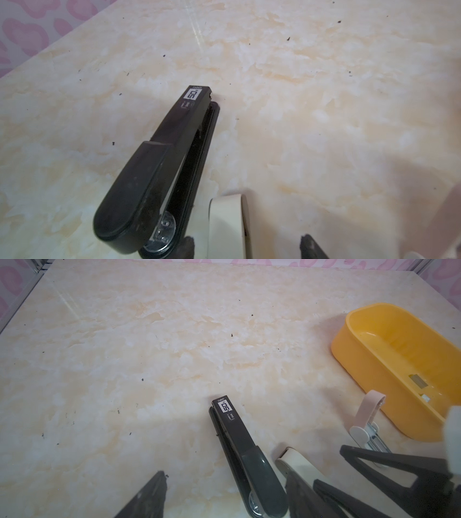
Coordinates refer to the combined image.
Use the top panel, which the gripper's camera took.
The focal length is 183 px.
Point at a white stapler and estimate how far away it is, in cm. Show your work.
Position in the image: (229, 246)
Edges: (207, 249), (245, 249)
Apparent size = 245 − 207 = 38 px
Real size ≈ 2.3 cm
Distance from the camera = focal length × real size / apparent size = 183 × 2.3 / 38 = 11.1 cm
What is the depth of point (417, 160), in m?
0.158
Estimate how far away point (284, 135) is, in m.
0.187
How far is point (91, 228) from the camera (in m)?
0.164
